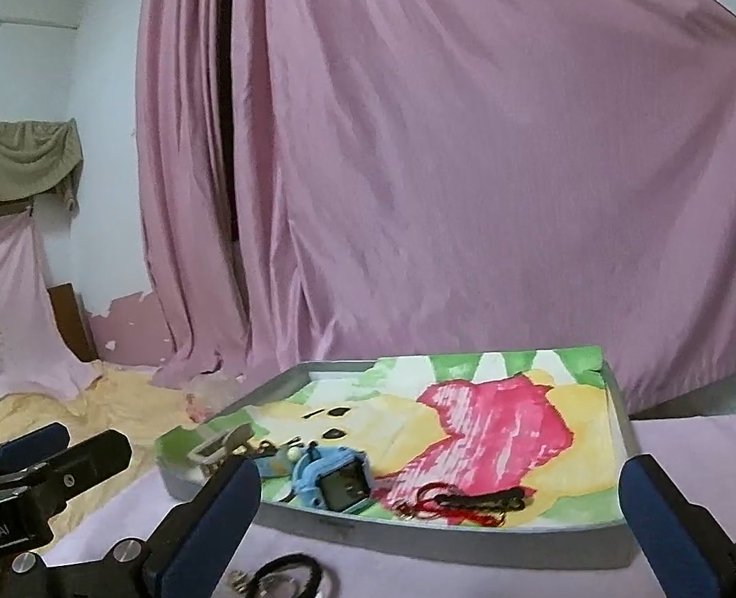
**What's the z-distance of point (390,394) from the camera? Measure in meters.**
0.443

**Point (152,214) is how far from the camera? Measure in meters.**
1.687

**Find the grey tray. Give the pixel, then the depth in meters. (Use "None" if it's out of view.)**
(473,546), 0.189 meters

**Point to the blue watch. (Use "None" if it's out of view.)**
(332,480)

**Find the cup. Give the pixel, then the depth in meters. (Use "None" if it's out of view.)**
None

